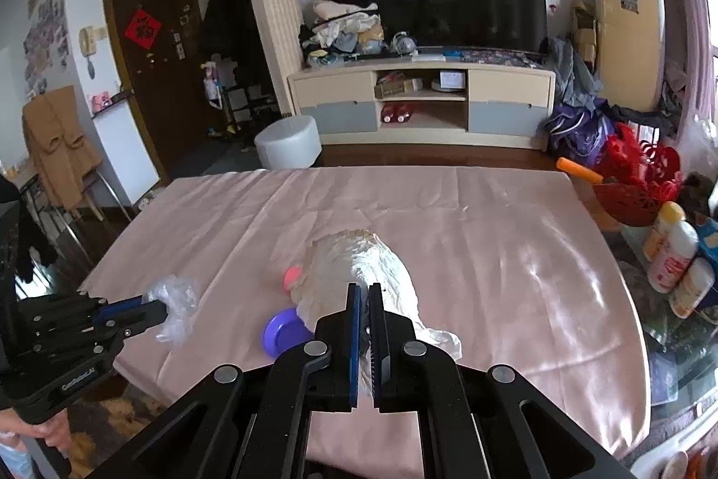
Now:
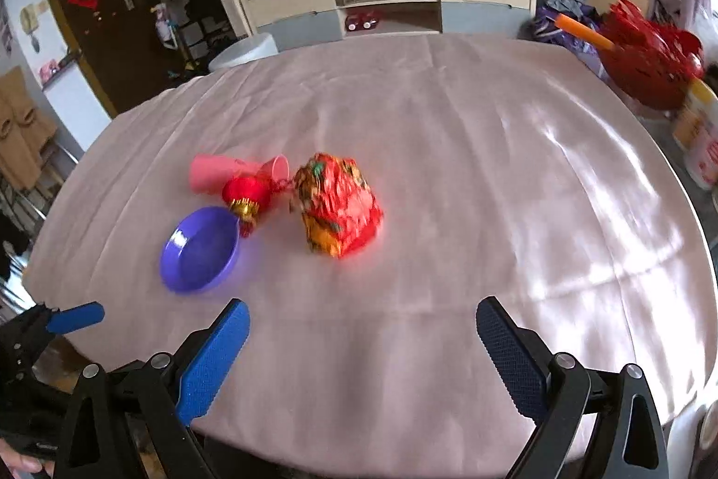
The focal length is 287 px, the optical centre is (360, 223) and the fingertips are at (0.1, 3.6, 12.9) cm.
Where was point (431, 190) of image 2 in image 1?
[447, 315]
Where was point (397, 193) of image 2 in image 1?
[427, 317]
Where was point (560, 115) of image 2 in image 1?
[544, 252]
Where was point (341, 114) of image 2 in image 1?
[392, 247]
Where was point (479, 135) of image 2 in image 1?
[483, 274]
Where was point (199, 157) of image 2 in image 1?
[278, 263]
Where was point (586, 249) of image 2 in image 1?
[538, 352]
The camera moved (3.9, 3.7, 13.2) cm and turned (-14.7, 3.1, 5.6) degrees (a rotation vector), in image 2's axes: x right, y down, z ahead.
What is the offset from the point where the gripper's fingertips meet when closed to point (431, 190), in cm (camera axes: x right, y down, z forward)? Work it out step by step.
Match in image 1: (447, 315)
Lens distortion: too large to triangulate
Depth: about 19.8 cm
Right of the camera = (x - centre x) * depth / focal length = (431 - 360) * 19.8 / 287 = 4.9 cm
Down from the camera = (y - centre y) * depth / focal length = (190 - 223) * 19.8 / 287 = -2.3 cm
Offset = (right, down, depth) - fingertips = (4.9, -2.3, 19.8) - (0.1, 3.6, 12.9) = (4.8, -5.9, 6.9) cm
Would closing now pinch that exact spot? no
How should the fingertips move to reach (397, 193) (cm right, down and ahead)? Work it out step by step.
Match in image 1: (427, 317)
Lens distortion: too large to triangulate
Depth: about 20.2 cm
Right of the camera = (x - centre x) * depth / focal length = (397 - 360) * 20.2 / 287 = 2.6 cm
Down from the camera = (y - centre y) * depth / focal length = (193 - 223) * 20.2 / 287 = -2.1 cm
Offset = (right, down, depth) - fingertips = (2.6, -2.1, 20.2) - (0.1, 3.6, 12.9) = (2.5, -5.7, 7.3) cm
Would closing now pinch that exact spot? no
